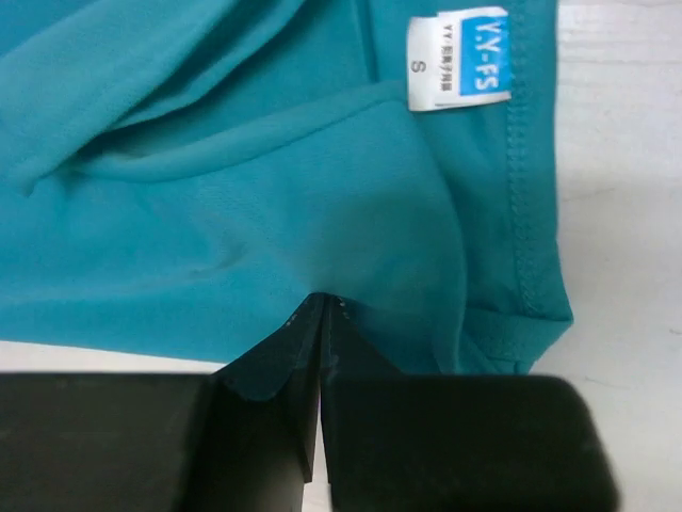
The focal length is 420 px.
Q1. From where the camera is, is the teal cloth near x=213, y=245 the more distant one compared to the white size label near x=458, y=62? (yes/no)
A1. yes

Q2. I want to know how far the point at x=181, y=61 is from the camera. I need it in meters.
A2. ~0.124 meters

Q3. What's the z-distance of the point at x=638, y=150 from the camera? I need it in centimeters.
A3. ~11.6 centimeters

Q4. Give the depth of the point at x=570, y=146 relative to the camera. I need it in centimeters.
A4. ~12.0 centimeters

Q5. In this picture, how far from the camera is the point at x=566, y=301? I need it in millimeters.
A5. ~124 millimeters

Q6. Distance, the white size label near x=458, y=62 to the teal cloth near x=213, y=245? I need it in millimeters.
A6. ~102 millimeters

